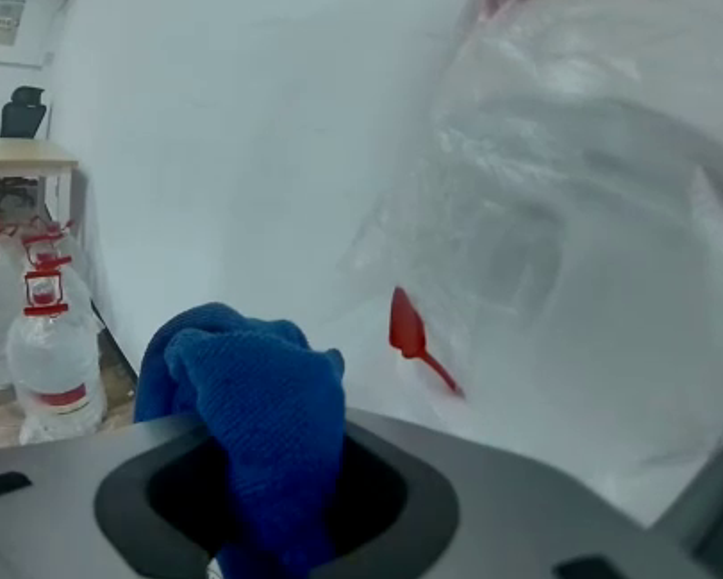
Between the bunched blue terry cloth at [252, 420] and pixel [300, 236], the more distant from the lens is pixel [300, 236].
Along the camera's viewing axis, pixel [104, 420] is 57.1 centimetres out.
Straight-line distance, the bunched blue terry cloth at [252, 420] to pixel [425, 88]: 32.9 centimetres.
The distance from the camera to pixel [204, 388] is 6.6 centimetres.
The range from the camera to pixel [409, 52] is 25.0 centimetres.
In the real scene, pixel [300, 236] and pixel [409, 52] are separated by 25.9 centimetres, point to point.
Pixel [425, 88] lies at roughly 25.6 centimetres from the camera.
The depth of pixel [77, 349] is 44.3 centimetres.
